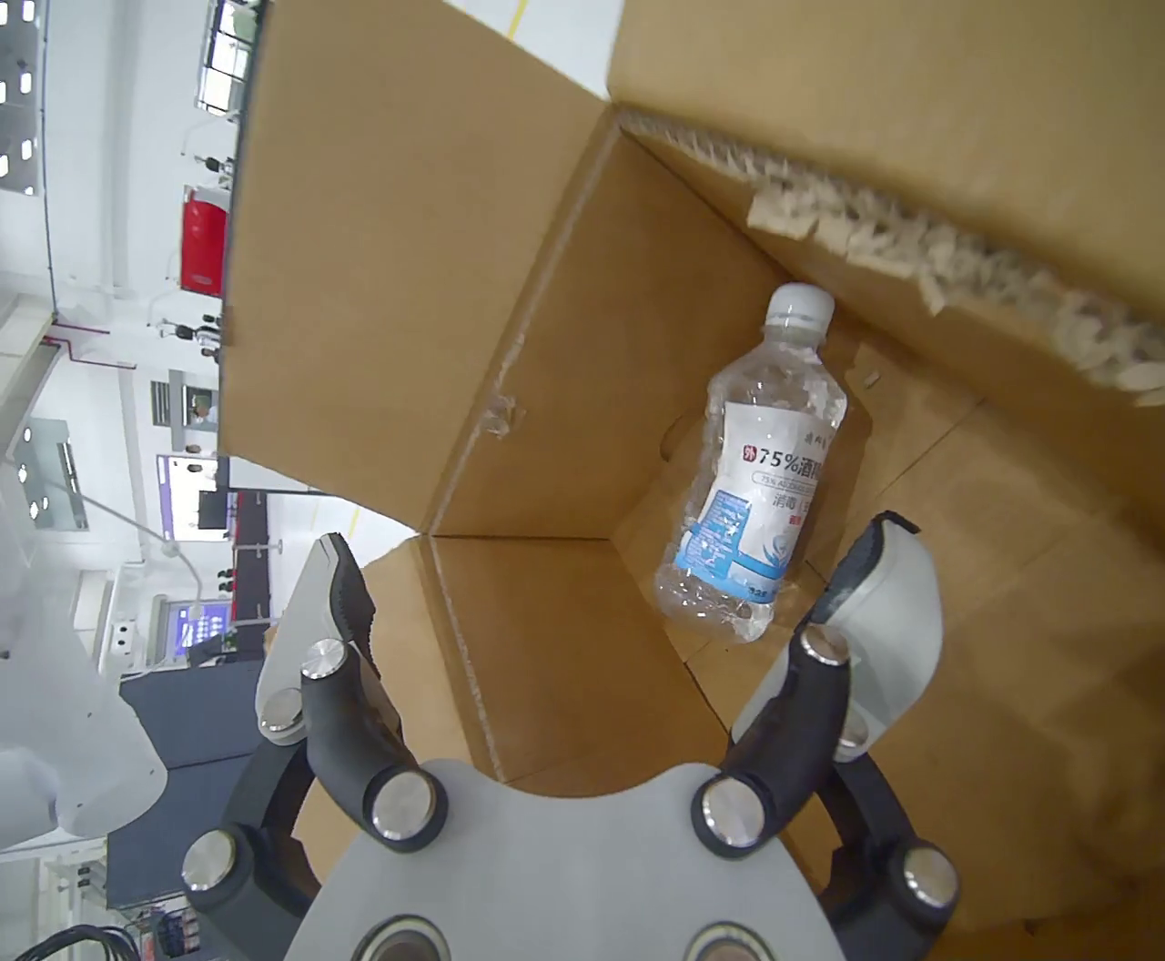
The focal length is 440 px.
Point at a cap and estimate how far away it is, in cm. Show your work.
Pixel: (798, 305)
Edges: (770, 301), (831, 312)
Apparent span = sqrt((831 - 770)**2 + (312 - 301)**2) = 62 px
Physical span ~ 2.6 cm
Depth = focal length * physical span / apparent span = 440 * 2.6 / 62 = 18.5 cm
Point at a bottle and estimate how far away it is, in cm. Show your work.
Pixel: (774, 405)
Edges: (703, 438), (818, 478)
Apparent span = sqrt((818 - 703)**2 + (478 - 438)**2) = 122 px
Physical span ~ 5.3 cm
Depth = focal length * physical span / apparent span = 440 * 5.3 / 122 = 19.1 cm
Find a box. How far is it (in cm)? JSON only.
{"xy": [479, 331], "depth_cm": 19.7}
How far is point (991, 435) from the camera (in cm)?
17.8
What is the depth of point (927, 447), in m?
0.195
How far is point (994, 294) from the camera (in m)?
0.072
